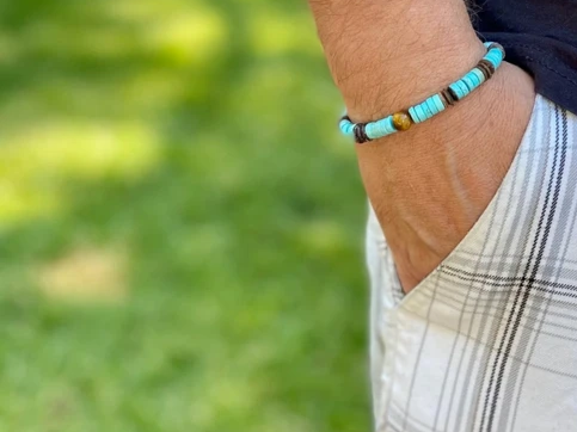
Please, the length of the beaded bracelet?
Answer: approximately 0.069 m
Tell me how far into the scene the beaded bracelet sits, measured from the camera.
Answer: approximately 0.572 m
